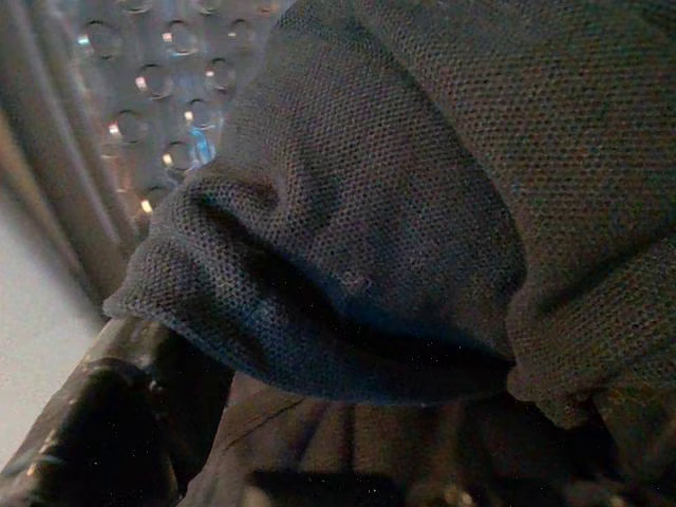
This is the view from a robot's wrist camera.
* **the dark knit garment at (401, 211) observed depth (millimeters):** 62
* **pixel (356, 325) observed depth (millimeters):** 70
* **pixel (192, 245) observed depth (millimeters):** 61
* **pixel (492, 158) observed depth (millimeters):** 57
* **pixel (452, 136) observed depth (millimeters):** 61
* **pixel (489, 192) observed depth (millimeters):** 61
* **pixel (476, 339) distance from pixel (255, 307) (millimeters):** 39
